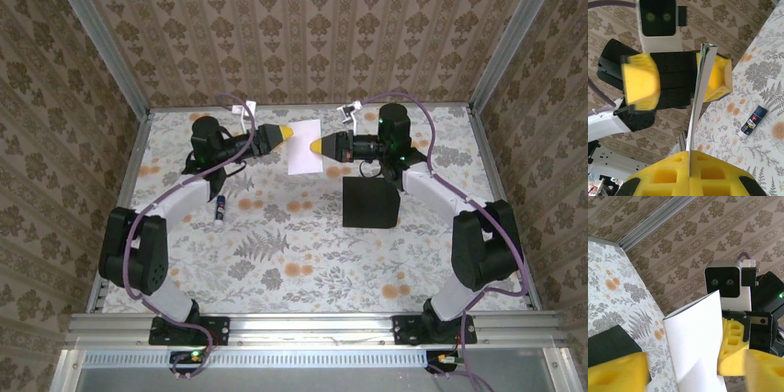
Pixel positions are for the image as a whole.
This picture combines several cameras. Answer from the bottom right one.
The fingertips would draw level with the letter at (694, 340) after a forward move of 0.5 in.
